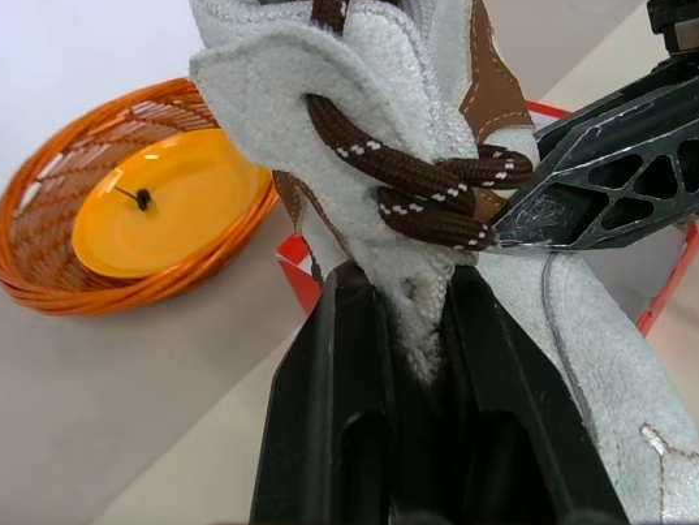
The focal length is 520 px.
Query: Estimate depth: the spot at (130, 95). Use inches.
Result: around 19.8 inches
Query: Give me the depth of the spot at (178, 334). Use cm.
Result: around 39.4 centimeters
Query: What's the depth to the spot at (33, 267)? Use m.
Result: around 0.417 meters
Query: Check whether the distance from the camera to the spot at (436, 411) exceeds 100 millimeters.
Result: no
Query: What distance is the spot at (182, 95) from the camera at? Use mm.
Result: around 501 millimeters
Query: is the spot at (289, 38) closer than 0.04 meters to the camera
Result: no
